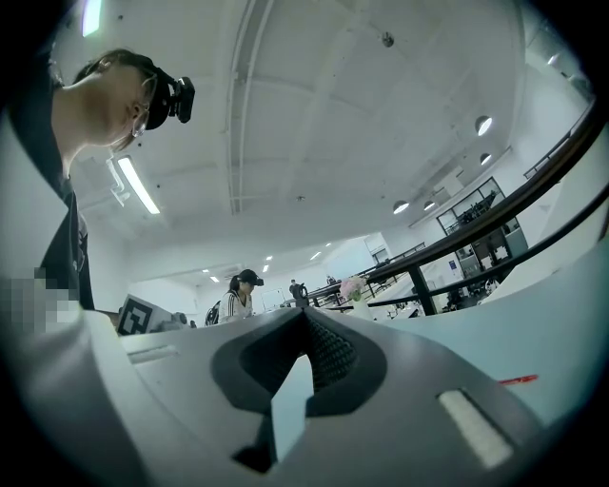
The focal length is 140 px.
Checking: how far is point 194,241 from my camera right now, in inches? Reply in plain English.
From the viewpoint of this photo, point 194,241 is 120.8 inches away.

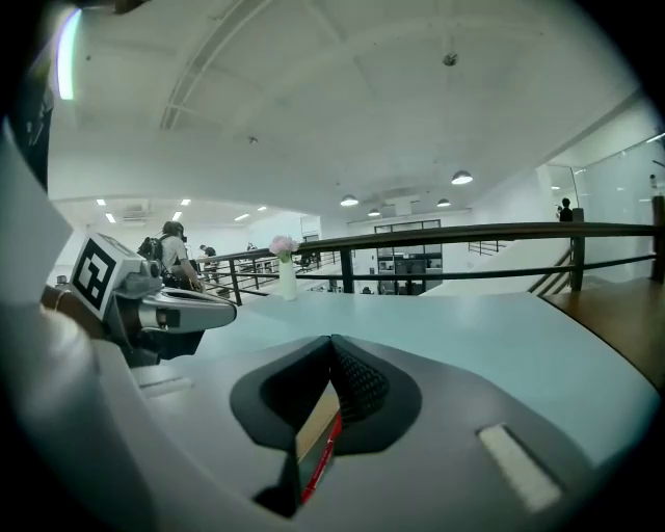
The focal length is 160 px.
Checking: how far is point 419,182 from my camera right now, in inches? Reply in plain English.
From the viewpoint of this photo, point 419,182 is 193.7 inches away.

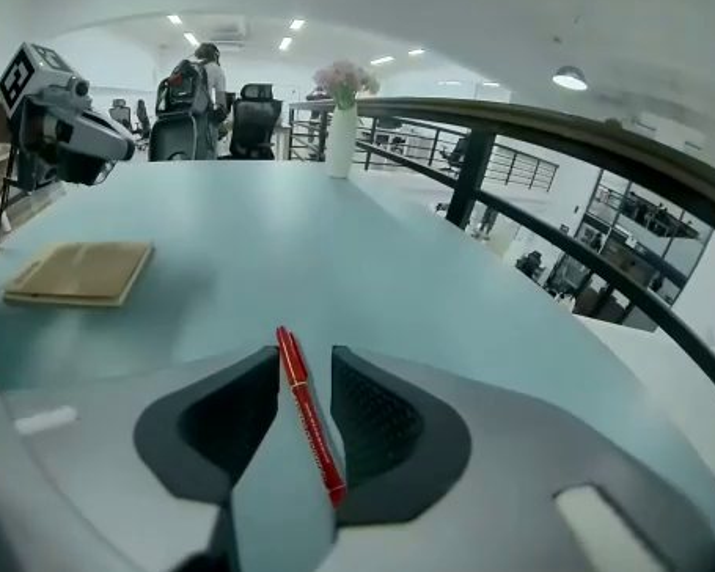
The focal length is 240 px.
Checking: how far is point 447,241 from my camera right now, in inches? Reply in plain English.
From the viewpoint of this photo, point 447,241 is 16.0 inches away.

